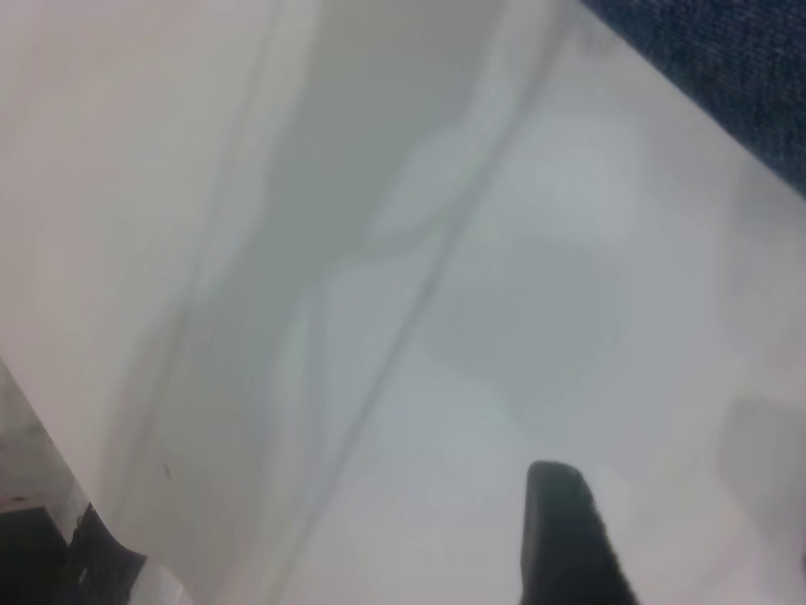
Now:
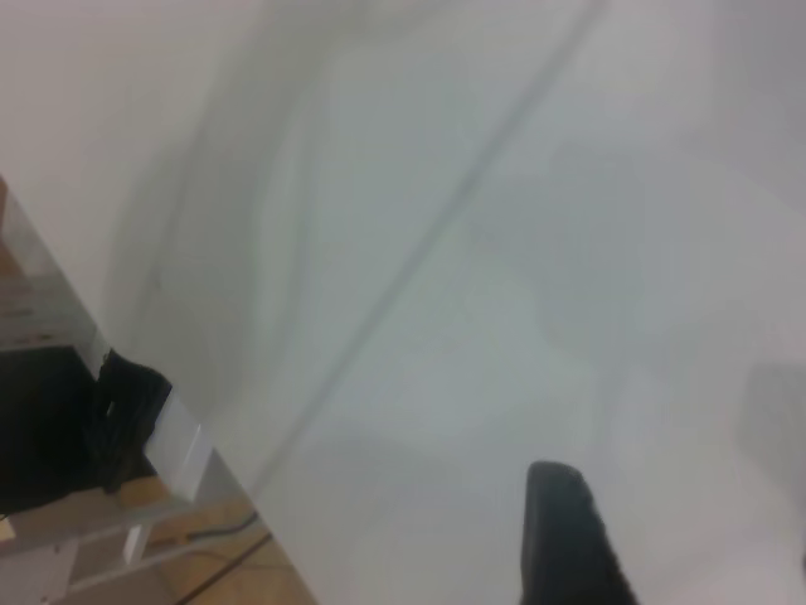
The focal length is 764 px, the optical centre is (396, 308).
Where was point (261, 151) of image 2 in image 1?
[281, 335]
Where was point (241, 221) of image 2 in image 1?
[258, 404]
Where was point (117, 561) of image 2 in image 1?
out of view
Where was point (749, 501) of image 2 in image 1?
out of view
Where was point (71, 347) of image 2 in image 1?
[42, 508]
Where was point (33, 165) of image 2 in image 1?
[32, 341]
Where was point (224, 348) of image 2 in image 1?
[236, 540]
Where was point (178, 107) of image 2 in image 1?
[192, 289]
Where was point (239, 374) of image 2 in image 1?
[253, 570]
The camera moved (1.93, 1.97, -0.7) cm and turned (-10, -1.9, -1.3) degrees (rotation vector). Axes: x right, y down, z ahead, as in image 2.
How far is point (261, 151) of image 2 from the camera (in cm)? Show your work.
Same point in image 1: (281, 335)
Lens distortion: small
With the camera's turn undone = (281, 335) rotated by (10, 1.9, 1.3) degrees = (307, 199)
Disparity in y = 199 − 151 = 48 px
Pixels from centre = 199 − 308 = -109 px
Depth = (focal length × move down − pixels from centre × move ahead) ÷ disparity = (764 × 1.97 − (-109) × (-0.7)) ÷ 48 = (1505.08 − 76.3) ÷ 48 = 1428.78 ÷ 48 = 29.8 cm
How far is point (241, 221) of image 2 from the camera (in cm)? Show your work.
Same point in image 1: (258, 404)
Lens distortion: small
With the camera's turn undone = (258, 404) rotated by (10, 1.9, 1.3) degrees = (284, 267)
Disparity in y = 267 − 221 = 46 px
Pixels from centre = 267 − 308 = -41 px
Depth = (focal length × move down − pixels from centre × move ahead) ÷ disparity = (764 × 1.97 − (-41) × (-0.7)) ÷ 46 = (1505.08 − 28.7) ÷ 46 = 1476.38 ÷ 46 = 32.1 cm
